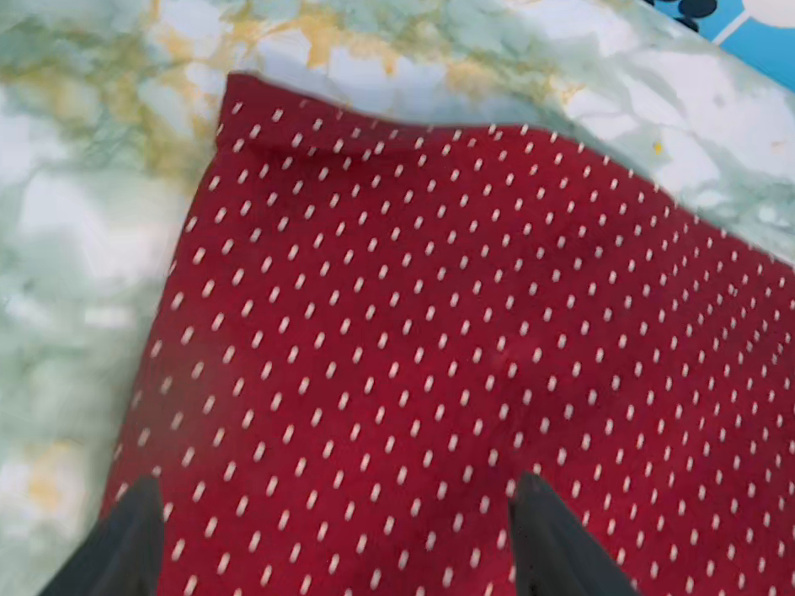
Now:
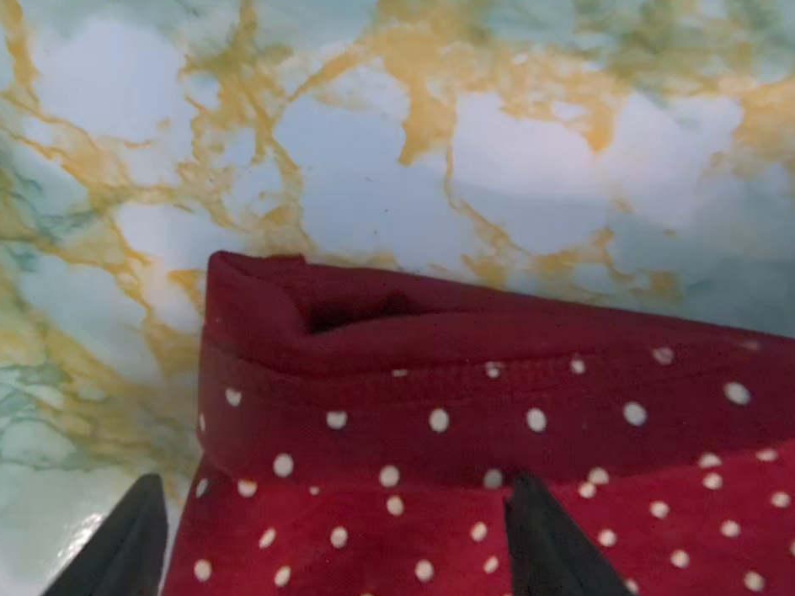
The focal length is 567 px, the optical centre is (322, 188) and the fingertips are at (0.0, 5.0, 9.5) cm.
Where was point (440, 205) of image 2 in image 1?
[322, 84]
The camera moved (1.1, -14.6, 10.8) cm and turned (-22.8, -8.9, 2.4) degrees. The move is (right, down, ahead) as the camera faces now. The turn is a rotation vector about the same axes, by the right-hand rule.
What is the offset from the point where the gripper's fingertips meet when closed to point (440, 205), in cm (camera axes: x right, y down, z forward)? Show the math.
Match in image 1: (322, 84)
Lens distortion: small
With the camera's turn undone = (322, 84) rotated by (22.8, 8.9, -2.4) degrees = (409, -189)
Shift in y = -189 − 205 = -394 px
Pixels from centre = -189 − 188 = -377 px
Depth = (focal length × move down − pixels from centre × move ahead) / shift = (567 × (-14.6) − (-377) × 10.8) / (-394) = (-8278.2 − (-4071.6)) / (-394) = -4206.6 / (-394) = 10.7 cm
Right of the camera = (x − centre x) × depth / focal length = (440 − 322) × 10.7 / 567 = 2.2 cm
Down from the camera = (y − centre y) × depth / focal length = (205 − 188) × 10.7 / 567 = 0.3 cm
Offset = (right, down, depth) − fingertips = (2.2, 0.3, 10.7) − (0.0, 5.0, 9.5) = (2.2, -4.7, 1.2) cm
Between the fingers? no
